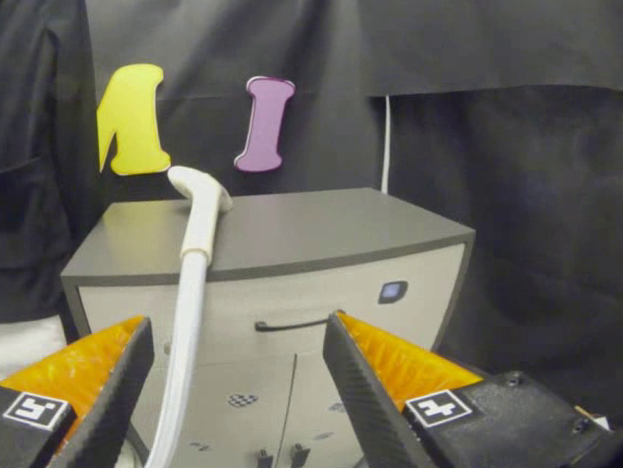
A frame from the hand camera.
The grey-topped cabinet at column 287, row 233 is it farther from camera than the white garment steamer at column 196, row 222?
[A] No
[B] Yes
B
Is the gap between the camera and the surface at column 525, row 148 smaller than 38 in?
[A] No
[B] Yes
B
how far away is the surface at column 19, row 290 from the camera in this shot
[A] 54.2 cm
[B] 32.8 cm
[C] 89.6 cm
B
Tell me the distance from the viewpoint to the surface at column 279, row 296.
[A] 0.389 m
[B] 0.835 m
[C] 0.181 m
A
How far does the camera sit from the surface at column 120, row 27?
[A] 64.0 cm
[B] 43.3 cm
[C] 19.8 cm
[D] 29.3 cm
A
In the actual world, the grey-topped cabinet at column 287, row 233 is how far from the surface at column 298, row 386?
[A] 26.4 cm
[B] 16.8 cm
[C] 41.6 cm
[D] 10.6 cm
A
